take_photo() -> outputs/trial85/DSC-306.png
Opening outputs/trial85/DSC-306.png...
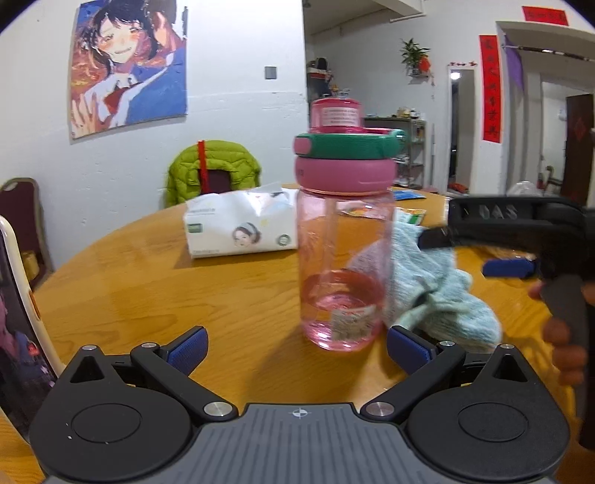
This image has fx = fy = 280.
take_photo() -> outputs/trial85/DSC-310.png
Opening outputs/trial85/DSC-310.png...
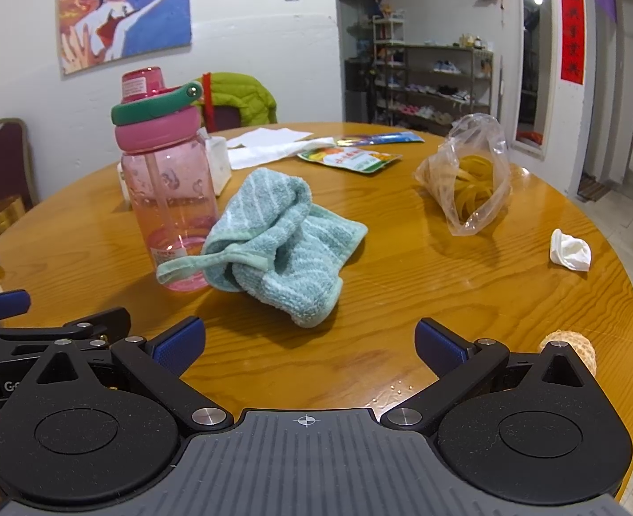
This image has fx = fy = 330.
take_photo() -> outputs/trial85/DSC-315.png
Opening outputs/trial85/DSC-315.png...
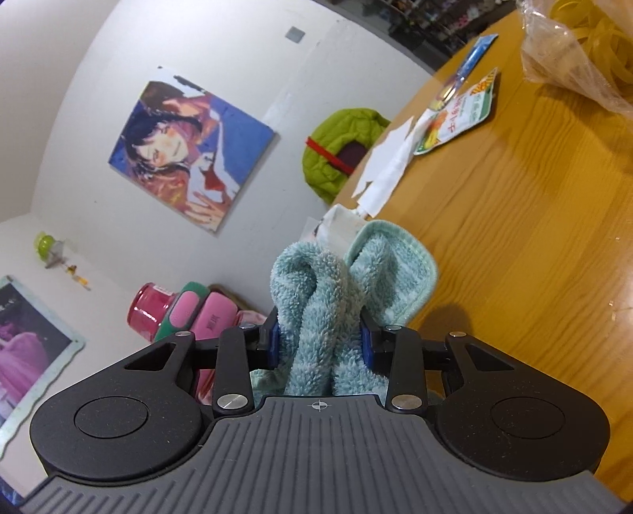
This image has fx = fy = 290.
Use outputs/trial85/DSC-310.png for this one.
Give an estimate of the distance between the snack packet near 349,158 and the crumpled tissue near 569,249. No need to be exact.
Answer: The estimated distance from the crumpled tissue near 569,249 to the snack packet near 349,158 is 0.4 m.
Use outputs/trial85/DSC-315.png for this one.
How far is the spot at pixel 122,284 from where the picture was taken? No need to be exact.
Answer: The scene depth at the spot at pixel 122,284 is 1.7 m.
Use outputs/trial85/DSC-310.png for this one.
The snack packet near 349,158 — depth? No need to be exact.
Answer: By my estimate, the snack packet near 349,158 is 0.5 m from the camera.
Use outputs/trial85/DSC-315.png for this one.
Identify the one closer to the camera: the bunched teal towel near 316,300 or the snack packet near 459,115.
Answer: Of the bunched teal towel near 316,300 and the snack packet near 459,115, the lower depth value goes to the bunched teal towel.
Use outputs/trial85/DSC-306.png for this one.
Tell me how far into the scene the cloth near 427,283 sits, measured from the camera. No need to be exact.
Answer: The camera sees the cloth near 427,283 at a depth of 0.2 m.
